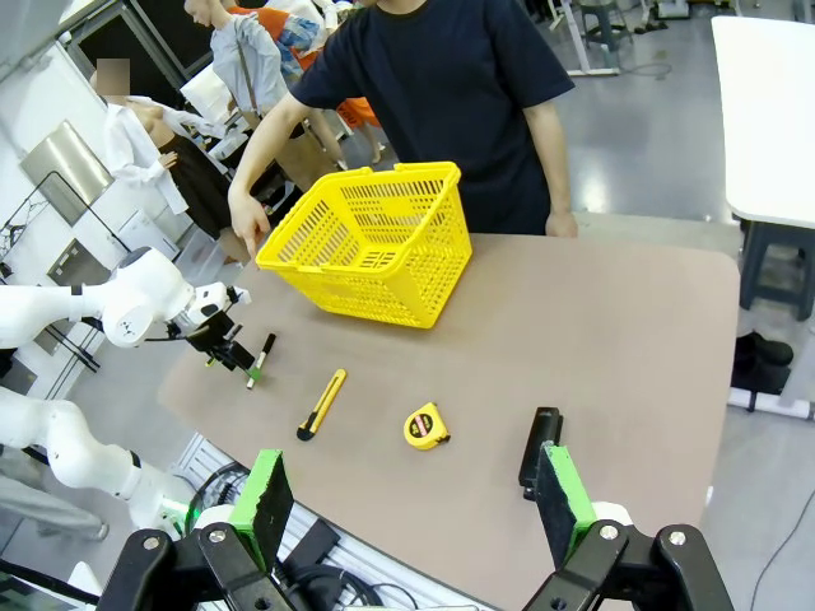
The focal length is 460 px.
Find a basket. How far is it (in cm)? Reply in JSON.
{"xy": [372, 245], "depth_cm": 100.4}
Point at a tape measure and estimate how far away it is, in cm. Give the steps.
Position in the image: (425, 432)
Edges: (406, 436), (442, 420)
Size in the image = √((442 − 406)² + (436 − 420)²) = 39 px
Actual size ≈ 5.8 cm
Distance from the camera = focal length × actual size / size in the image = 460 × 5.8 / 39 = 68.4 cm
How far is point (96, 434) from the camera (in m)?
2.74
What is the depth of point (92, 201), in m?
3.33
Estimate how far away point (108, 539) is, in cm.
203.5
